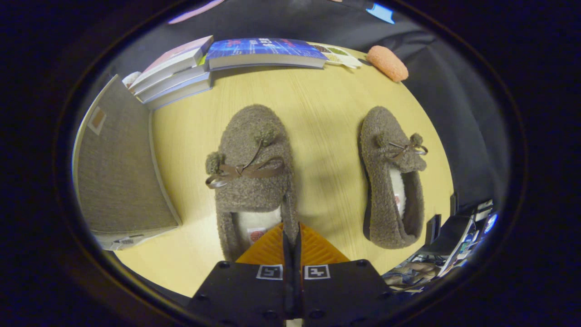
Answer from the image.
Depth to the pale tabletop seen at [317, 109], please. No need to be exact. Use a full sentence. The distance between the lens and the pale tabletop seen at [317, 109] is 0.23m.
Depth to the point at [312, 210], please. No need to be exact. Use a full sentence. The distance between the lens and the point at [312, 210] is 0.18m.
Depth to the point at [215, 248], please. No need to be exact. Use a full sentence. The distance between the lens and the point at [215, 248] is 0.14m.
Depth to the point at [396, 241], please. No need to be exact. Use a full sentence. The distance between the lens and the point at [396, 241] is 0.11m.
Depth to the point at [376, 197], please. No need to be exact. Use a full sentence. The distance between the lens and the point at [376, 197] is 0.15m.
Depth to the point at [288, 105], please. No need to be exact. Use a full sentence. The distance between the lens and the point at [288, 105] is 0.22m.
